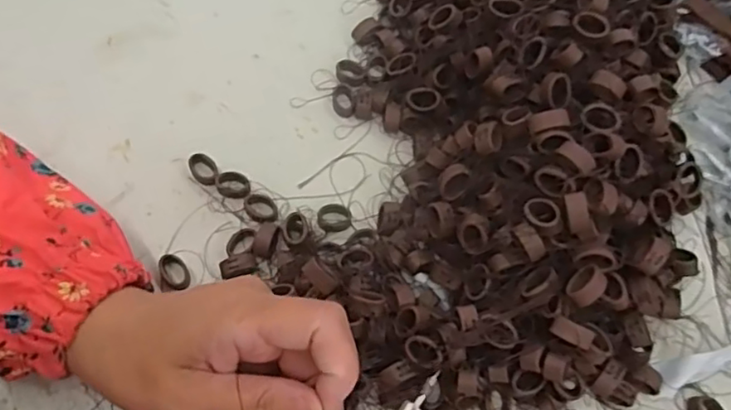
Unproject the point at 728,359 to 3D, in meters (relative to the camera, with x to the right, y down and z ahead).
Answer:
(0.199, 0.085, 0.345)

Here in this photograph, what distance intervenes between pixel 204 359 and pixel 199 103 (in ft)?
0.677

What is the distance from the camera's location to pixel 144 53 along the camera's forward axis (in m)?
0.412

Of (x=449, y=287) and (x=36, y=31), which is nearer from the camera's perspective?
(x=449, y=287)

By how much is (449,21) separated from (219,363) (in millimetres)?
256

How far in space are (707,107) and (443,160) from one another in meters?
0.190

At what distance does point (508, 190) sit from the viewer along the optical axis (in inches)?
13.08

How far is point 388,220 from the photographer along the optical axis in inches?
14.22

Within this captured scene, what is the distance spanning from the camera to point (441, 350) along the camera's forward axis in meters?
0.304

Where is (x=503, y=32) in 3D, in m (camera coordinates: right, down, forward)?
(0.083, -0.105, 0.378)

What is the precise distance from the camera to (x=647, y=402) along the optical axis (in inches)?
13.28

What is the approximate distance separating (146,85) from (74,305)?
0.189 metres

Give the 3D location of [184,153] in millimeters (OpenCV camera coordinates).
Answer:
(-116, -33, 383)

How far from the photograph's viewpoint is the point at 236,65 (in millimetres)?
411

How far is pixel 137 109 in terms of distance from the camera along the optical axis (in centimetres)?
39.1

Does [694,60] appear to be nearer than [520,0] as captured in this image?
No

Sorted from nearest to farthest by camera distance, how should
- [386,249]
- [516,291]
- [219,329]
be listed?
1. [219,329]
2. [516,291]
3. [386,249]

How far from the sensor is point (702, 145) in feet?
1.322

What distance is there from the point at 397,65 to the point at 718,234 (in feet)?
0.742

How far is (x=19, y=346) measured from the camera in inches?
10.30

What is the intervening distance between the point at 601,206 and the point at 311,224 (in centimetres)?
16.0

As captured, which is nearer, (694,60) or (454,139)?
(454,139)

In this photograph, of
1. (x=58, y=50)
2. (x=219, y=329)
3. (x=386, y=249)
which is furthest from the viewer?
(x=58, y=50)
